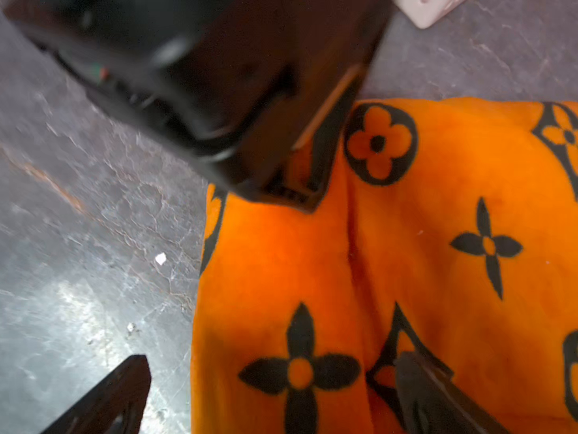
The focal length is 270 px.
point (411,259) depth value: 0.19 m
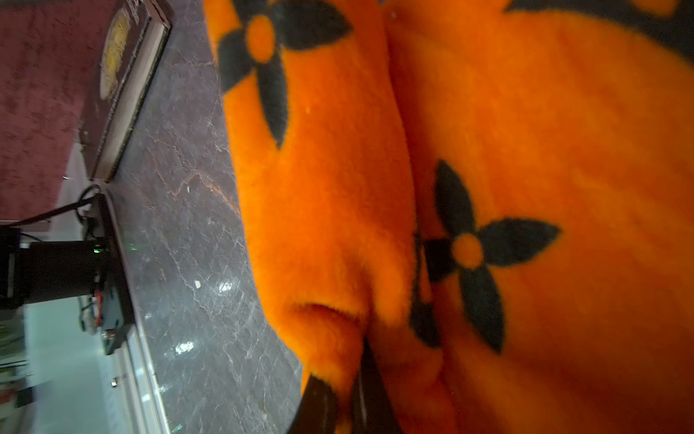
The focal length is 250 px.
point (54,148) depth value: 0.45 m
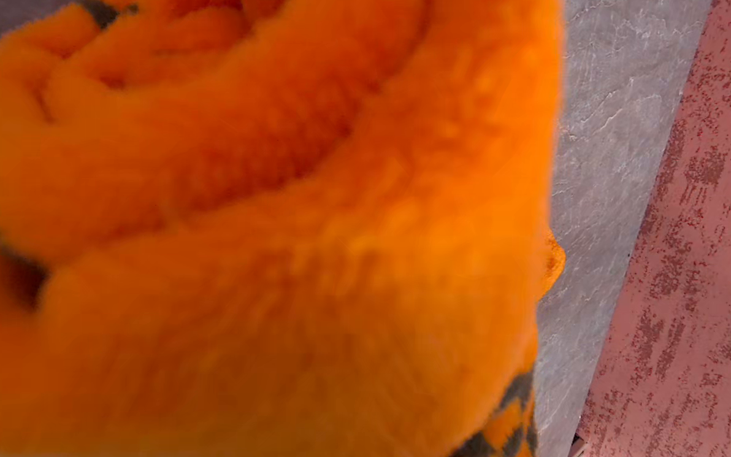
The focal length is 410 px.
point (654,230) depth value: 0.61 m
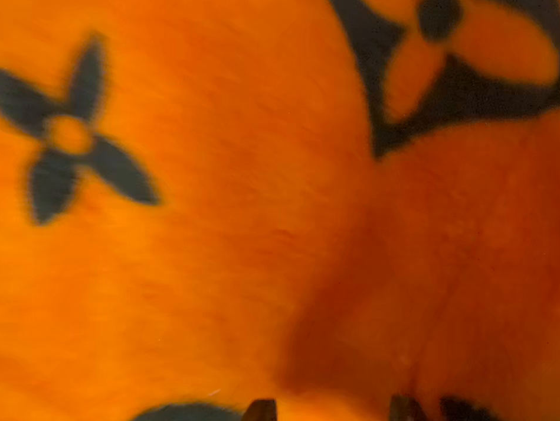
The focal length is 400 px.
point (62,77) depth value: 0.10 m
